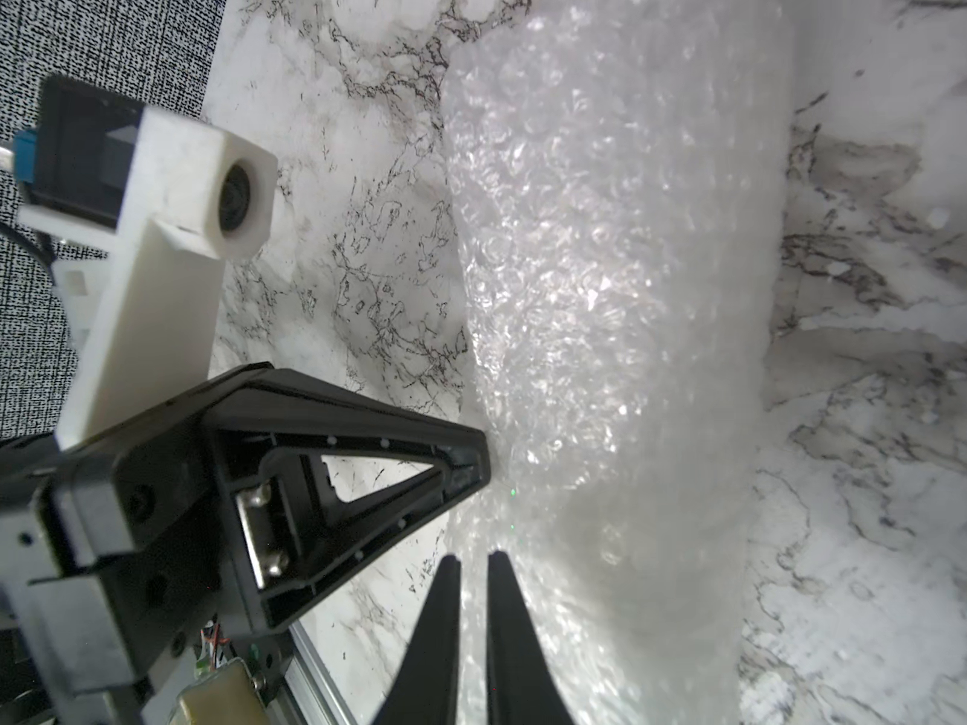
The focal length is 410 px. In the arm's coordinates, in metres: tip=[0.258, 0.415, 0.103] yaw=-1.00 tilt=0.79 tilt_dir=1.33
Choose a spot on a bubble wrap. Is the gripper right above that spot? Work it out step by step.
Bubble wrap: pixel (617, 109)
Going straight down, the gripper lands at: (524, 545)
Gap right in the picture ≈ 0.034 m
Gap up in the picture ≈ 0.099 m
Picture right, in the arm's axes = (cos(yaw), sin(yaw)) = (cos(-1.00), sin(-1.00)) = (0.540, -0.841)
Picture up, in the arm's axes = (-sin(yaw), cos(yaw)) = (0.841, 0.540)
Move = gap right * picture right + gap up * picture up = 0.034 * (0.540, -0.841) + 0.099 * (0.841, 0.540) = (0.102, 0.025) m
New position = tip + move = (0.258, 0.415) + (0.102, 0.025) = (0.360, 0.440) m
Length of the move = sqrt(0.102^2 + 0.025^2) = 0.105 m
Lined up (within 0.02 m)? 0.105 >= 0.02, so no
